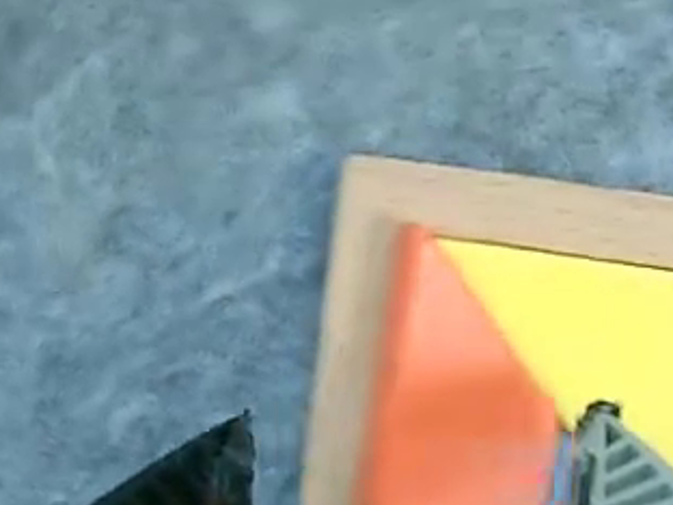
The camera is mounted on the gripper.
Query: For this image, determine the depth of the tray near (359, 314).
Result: Around 13.7 centimetres.
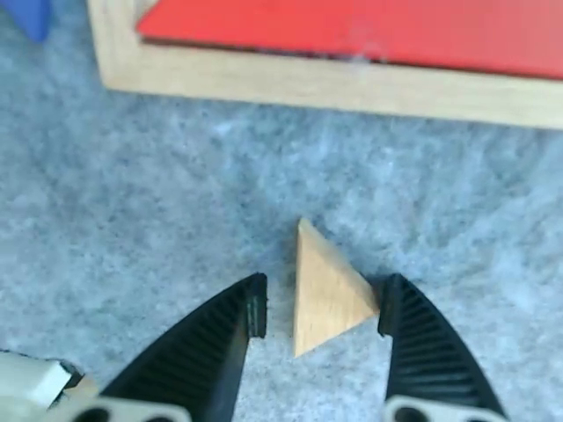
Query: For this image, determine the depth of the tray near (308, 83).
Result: Around 8.4 centimetres.
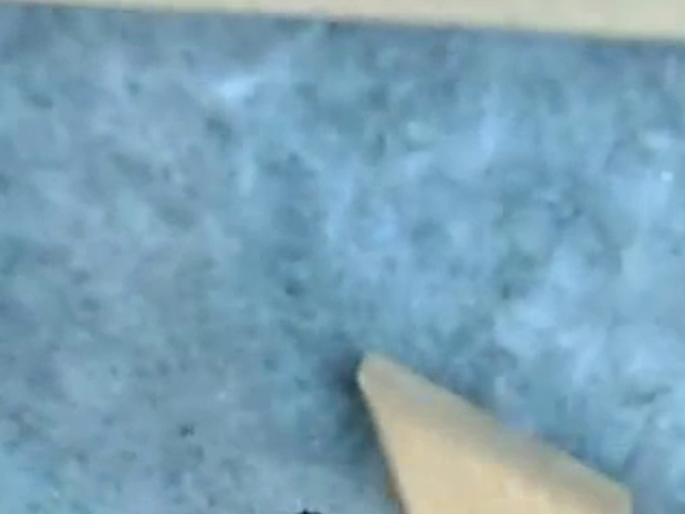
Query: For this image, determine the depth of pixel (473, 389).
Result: Around 10.9 centimetres.
